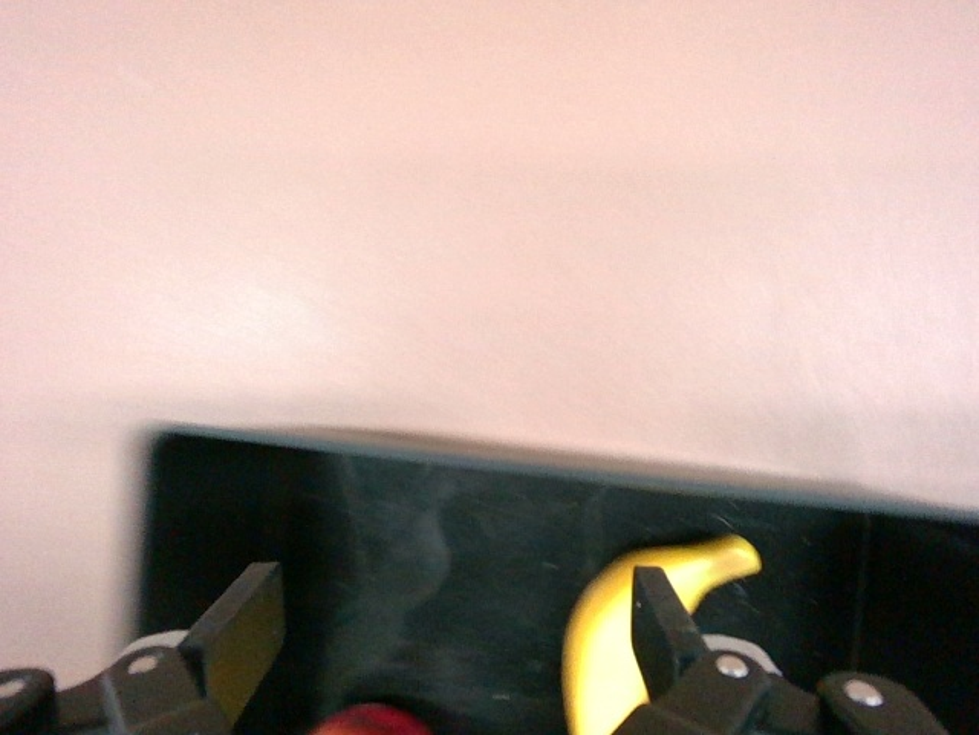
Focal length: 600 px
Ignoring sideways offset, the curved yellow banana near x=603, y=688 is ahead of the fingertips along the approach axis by 7.8 centimeters.
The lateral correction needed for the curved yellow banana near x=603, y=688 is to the right.
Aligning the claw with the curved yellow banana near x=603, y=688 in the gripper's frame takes 5.6 centimeters right and 7.8 centimeters down.
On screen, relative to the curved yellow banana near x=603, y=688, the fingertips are higher.
